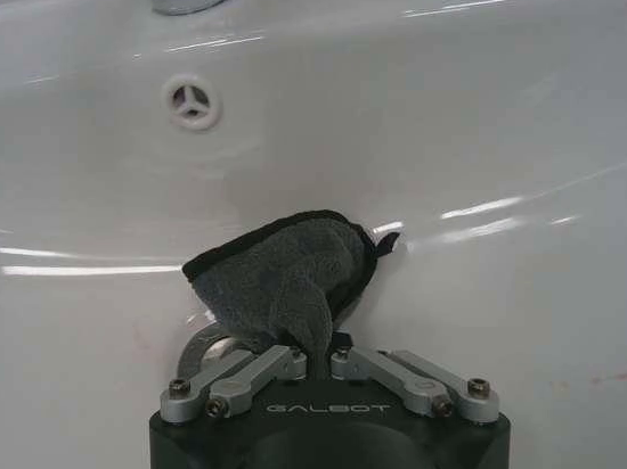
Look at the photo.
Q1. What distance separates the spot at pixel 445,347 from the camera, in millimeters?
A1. Around 211 mm.

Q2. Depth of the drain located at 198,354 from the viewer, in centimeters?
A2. The camera is 23.3 cm from the drain located at 198,354.

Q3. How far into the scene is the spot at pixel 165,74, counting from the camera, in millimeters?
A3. Estimated at 202 mm.

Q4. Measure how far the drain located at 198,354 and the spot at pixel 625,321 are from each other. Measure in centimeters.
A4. I'd say 19.8 cm.

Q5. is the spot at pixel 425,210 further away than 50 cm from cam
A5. no

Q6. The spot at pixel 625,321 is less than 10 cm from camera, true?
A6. no

